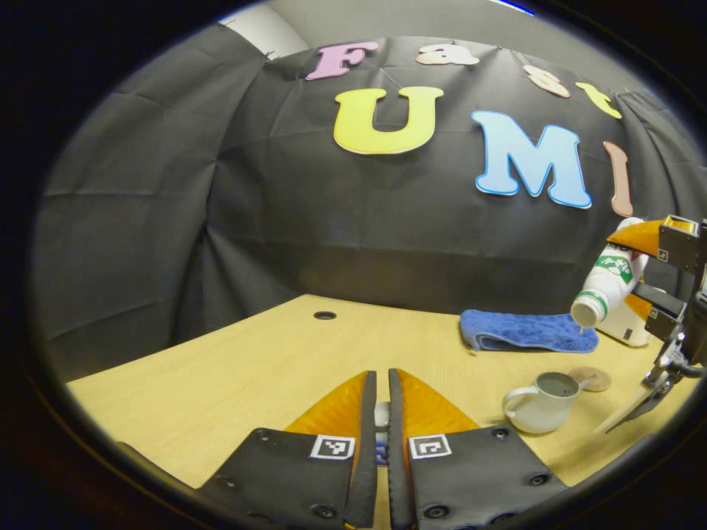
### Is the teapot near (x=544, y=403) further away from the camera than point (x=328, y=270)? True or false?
false

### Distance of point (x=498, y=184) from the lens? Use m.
0.554

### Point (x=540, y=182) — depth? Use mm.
501

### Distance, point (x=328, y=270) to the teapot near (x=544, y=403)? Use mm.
694

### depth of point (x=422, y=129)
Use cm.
58.7

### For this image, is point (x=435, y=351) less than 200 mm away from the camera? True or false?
false

